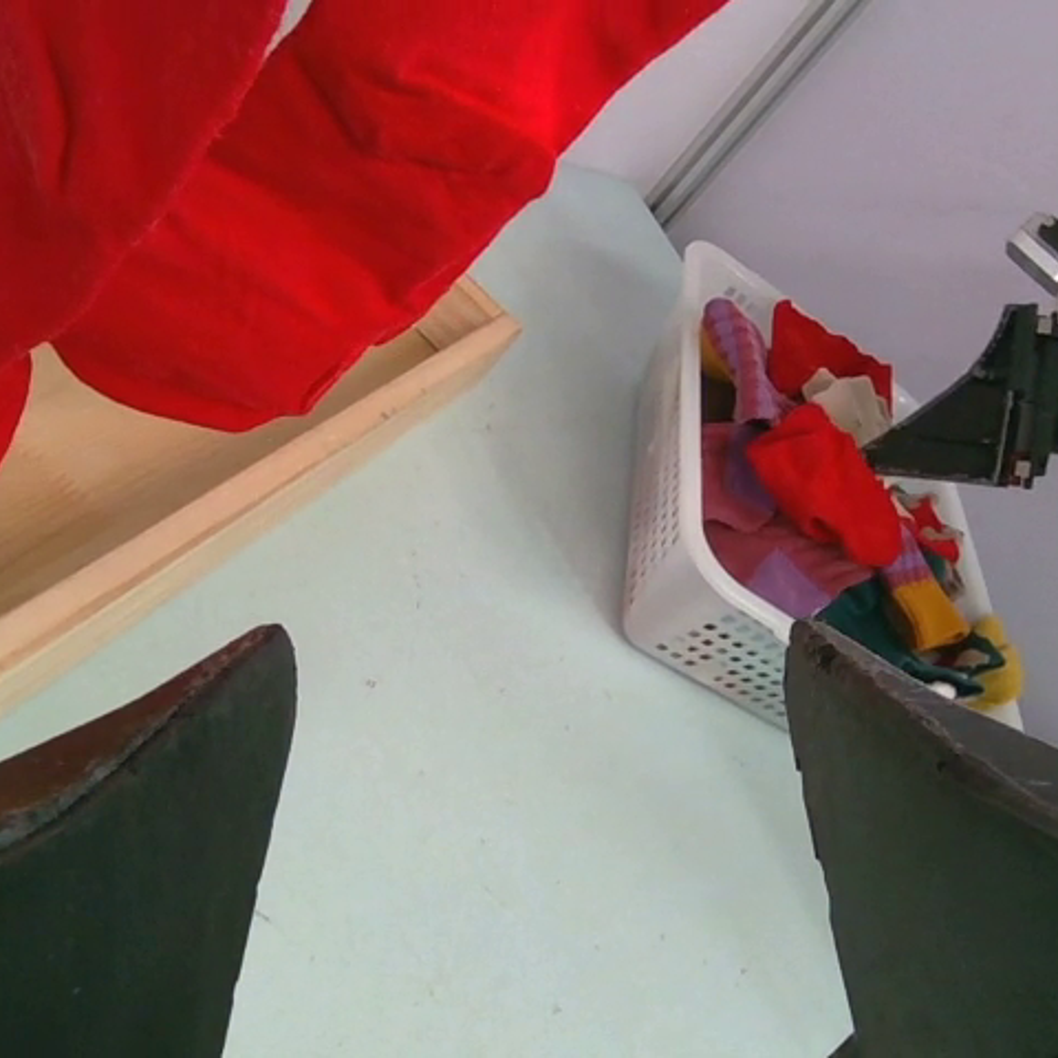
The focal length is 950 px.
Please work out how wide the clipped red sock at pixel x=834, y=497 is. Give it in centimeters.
Approximately 5.3 cm.
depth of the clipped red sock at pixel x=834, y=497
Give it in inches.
Approximately 21.0 in.
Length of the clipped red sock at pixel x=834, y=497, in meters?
I make the clipped red sock at pixel x=834, y=497 about 0.100 m.
